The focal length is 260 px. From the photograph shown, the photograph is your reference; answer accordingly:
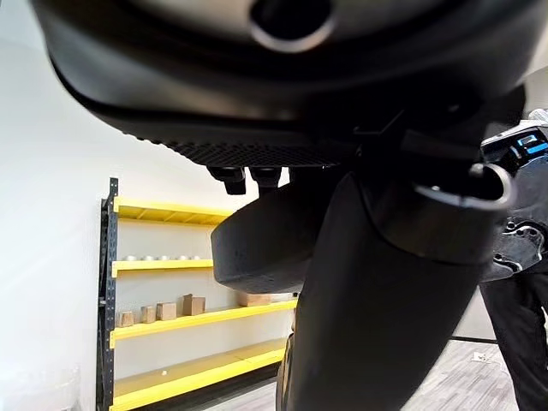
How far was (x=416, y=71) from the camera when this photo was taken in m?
0.044

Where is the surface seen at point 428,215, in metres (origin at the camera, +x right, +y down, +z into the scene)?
(0.029, -0.001, 0.051)

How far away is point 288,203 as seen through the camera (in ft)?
0.314

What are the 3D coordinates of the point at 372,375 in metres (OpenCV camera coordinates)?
(0.028, 0.048, 0.081)

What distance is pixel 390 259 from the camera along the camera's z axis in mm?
60

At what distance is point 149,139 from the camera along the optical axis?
2.64 inches

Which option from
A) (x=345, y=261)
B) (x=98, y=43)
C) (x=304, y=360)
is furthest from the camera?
(x=304, y=360)

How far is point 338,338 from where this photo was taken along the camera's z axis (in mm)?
78

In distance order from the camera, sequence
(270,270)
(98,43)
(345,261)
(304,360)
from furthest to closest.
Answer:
(270,270)
(304,360)
(345,261)
(98,43)

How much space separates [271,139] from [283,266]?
5.7 centimetres

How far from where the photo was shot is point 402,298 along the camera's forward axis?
0.065 m

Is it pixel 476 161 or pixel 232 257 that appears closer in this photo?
pixel 476 161

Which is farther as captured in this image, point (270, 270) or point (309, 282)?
point (270, 270)

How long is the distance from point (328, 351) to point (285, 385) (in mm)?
67

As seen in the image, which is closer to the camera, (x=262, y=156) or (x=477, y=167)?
(x=477, y=167)

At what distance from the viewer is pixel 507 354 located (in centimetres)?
81.7

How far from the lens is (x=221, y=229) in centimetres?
14.2

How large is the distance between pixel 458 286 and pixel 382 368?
0.036m

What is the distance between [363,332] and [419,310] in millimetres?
17

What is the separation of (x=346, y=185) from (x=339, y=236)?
0.013m

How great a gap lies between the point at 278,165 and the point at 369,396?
0.083m

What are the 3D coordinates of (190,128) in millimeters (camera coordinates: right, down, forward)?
(-22, -21, 60)

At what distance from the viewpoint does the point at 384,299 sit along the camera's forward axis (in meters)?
0.066
